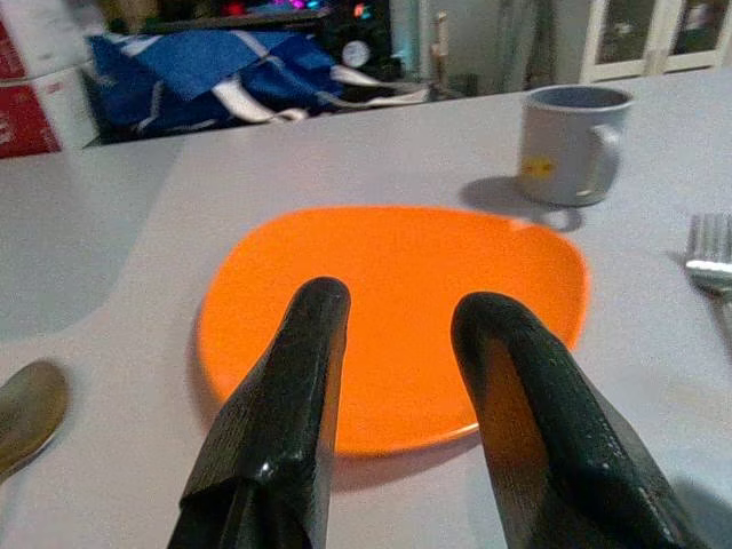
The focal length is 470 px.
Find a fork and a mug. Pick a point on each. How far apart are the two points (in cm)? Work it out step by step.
Fork: at (710, 233), depth ≈ 31.8 cm
Mug: at (573, 122), depth ≈ 33.3 cm
Offset across the image ≈ 11.9 cm
Depth offset = 33.3 − 31.8 = 1.5 cm
Straight-line distance = √(offset across the image² + depth offset²) = √(11.9² + 1.5²) = 12.0 cm
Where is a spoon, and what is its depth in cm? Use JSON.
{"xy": [34, 397], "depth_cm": 22.9}
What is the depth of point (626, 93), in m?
0.352
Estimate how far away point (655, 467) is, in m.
0.060
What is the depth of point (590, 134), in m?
0.333
